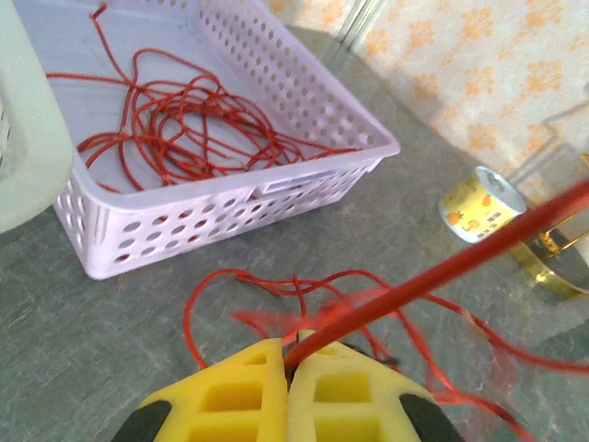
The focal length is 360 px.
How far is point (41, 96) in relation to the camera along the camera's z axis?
132mm

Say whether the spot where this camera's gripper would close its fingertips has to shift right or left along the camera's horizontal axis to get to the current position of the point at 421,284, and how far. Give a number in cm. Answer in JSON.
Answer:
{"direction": "right", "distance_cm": 2.0}

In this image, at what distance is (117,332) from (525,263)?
47.7 centimetres

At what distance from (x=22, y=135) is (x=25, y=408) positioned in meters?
0.118

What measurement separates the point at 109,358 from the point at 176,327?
0.038 meters

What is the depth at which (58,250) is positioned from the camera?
0.671 ft

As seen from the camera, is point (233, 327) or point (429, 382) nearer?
point (233, 327)

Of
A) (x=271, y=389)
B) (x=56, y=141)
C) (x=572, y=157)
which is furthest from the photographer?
(x=572, y=157)

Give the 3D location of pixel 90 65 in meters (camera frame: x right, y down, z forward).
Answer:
(-0.174, -0.136, 0.312)

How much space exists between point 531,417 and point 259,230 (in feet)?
0.894

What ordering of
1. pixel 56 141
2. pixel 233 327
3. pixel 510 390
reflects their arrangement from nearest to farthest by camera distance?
1. pixel 56 141
2. pixel 233 327
3. pixel 510 390

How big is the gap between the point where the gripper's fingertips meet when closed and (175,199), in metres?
0.095

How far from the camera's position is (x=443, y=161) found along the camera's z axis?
56.6 centimetres

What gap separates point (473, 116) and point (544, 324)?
38.9 cm

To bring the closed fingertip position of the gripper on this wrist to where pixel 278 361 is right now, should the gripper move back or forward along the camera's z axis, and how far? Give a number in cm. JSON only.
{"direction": "back", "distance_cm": 1.7}

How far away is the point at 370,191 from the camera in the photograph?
404 mm

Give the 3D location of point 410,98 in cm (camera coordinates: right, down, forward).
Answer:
(23.8, -24.3, 70.9)

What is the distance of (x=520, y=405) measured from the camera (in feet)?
0.983

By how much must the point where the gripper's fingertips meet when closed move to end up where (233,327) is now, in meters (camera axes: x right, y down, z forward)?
(-0.037, 0.031, 0.132)

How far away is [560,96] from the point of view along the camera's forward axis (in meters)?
0.550

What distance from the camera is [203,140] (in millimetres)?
320

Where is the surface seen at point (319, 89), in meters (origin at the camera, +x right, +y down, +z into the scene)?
(0.029, -0.127, 0.348)

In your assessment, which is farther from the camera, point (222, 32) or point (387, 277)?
point (222, 32)

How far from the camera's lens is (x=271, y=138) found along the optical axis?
0.351 meters

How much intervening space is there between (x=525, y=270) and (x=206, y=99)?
0.438 metres

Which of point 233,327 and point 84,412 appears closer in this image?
point 84,412

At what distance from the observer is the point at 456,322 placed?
0.329 m
